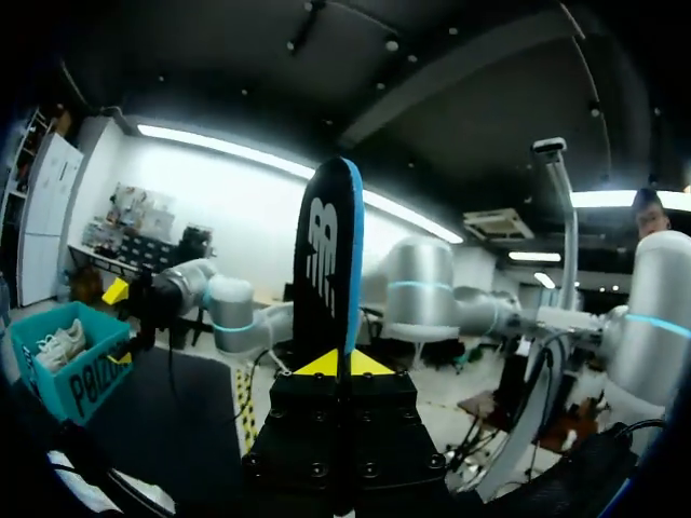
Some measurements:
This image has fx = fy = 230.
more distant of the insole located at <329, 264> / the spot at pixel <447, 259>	spot at pixel <447, 259>
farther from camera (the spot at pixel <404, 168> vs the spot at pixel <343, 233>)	spot at pixel <404, 168>
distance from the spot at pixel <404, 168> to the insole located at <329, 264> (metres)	3.90
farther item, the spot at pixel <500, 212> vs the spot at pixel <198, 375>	spot at pixel <500, 212>
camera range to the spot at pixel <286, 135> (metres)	2.70
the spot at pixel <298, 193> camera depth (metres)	3.13
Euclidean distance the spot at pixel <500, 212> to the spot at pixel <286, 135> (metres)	3.21
